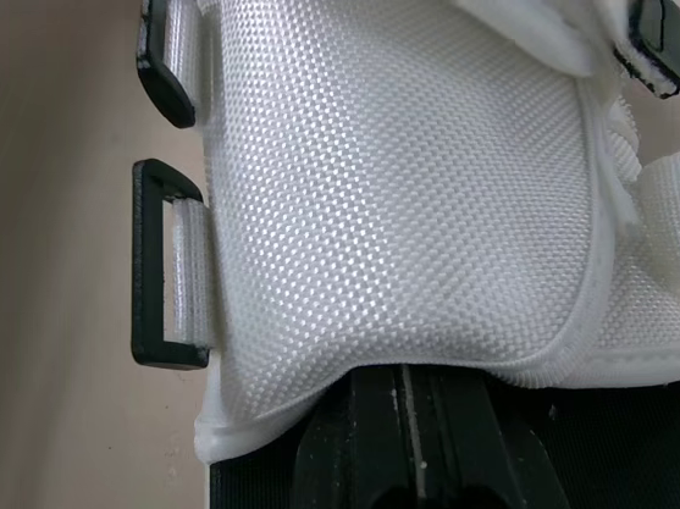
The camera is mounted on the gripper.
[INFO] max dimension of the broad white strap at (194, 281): 2.5 cm
